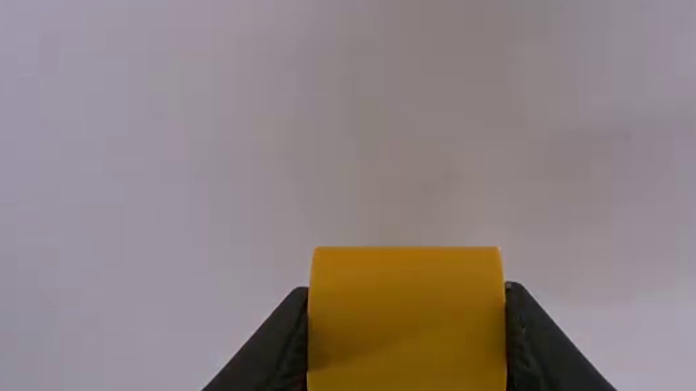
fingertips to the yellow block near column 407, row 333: 1.3 cm.
